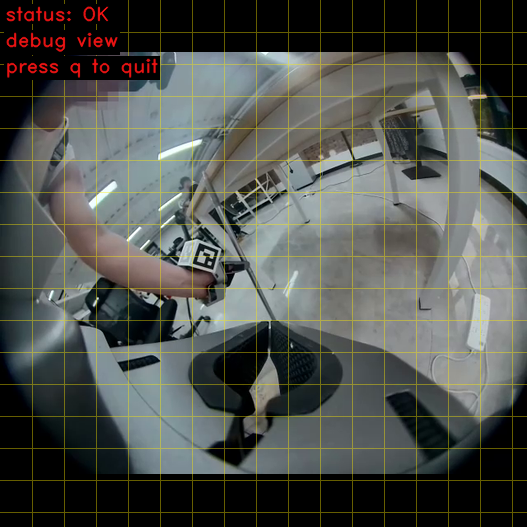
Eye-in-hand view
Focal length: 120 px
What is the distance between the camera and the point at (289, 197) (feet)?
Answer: ~8.6 ft
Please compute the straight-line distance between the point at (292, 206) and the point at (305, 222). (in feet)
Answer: ~2.9 ft
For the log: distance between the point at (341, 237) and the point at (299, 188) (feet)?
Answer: ~8.0 ft
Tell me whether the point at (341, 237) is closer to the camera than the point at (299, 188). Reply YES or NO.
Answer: YES
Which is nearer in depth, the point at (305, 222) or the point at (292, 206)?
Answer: the point at (305, 222)
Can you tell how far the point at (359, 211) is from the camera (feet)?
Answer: ~3.0 ft
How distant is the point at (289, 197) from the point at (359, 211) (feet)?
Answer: ~6.7 ft
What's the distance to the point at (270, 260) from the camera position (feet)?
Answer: ~4.0 ft
